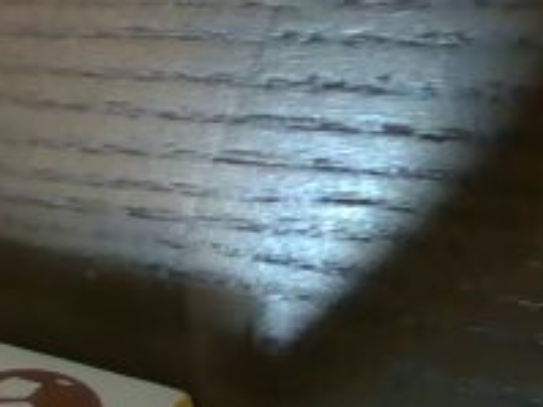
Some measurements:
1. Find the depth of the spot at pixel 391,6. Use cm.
7.5 cm
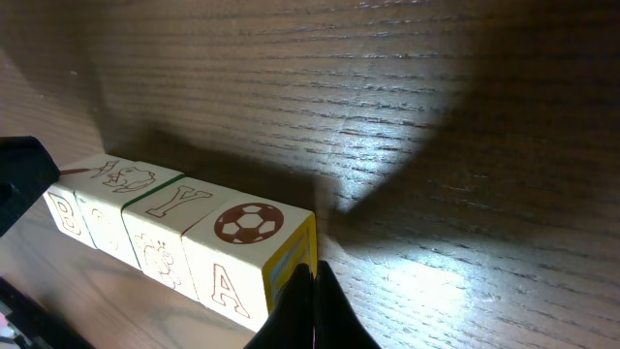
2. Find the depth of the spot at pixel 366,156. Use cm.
8.4 cm
